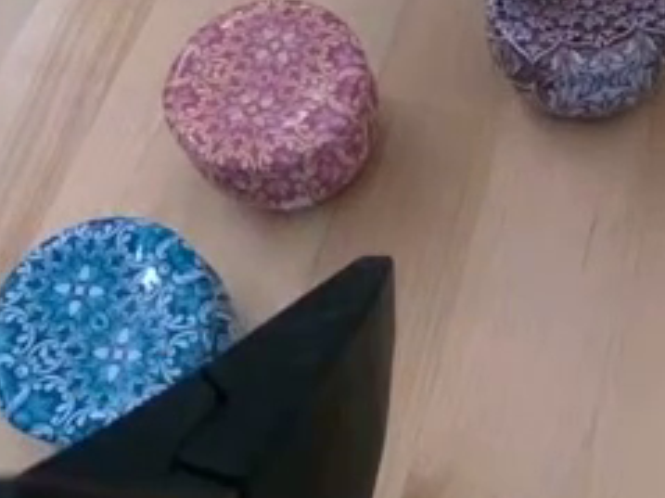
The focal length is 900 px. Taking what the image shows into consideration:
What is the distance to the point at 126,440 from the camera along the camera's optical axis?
6.9cm

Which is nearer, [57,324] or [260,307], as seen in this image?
[57,324]

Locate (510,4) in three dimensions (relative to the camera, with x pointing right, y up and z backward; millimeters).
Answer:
(55, 76, -269)

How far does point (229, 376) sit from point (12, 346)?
0.194 meters

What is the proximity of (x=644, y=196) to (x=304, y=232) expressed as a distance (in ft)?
0.354

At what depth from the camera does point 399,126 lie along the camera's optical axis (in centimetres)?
30.1

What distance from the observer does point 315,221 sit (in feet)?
0.965

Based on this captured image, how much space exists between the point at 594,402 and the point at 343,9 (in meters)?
0.165

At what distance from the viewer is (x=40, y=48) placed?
13.68 inches

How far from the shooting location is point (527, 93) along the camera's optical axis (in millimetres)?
282

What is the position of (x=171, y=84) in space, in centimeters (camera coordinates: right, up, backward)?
(-4.7, 5.0, -27.9)

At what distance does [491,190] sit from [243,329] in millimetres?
87

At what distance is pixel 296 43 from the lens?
276mm

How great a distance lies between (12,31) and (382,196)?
162 mm

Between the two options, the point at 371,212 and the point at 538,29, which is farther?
the point at 371,212

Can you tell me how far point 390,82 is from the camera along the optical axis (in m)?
0.309

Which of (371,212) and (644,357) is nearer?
(644,357)

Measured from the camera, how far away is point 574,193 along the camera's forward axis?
27.7 centimetres

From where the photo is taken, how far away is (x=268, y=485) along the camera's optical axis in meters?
0.067

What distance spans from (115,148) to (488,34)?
133mm

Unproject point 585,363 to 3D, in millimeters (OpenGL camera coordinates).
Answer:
(73, -33, -257)
